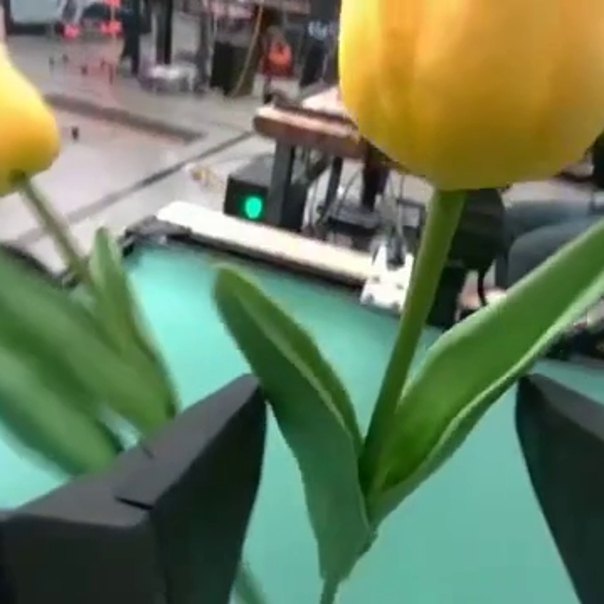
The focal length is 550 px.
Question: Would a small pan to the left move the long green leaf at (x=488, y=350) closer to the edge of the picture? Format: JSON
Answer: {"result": "yes"}

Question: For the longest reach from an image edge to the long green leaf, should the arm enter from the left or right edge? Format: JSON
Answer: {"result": "left"}

